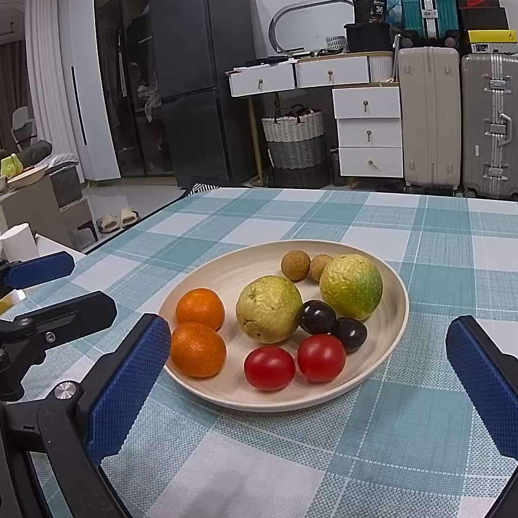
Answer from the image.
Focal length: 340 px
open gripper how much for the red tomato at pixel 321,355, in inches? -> Around 1.3 in across.
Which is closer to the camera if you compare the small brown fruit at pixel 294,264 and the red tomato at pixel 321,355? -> That would be the red tomato.
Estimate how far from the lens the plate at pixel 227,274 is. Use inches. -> Roughly 13.4 in.
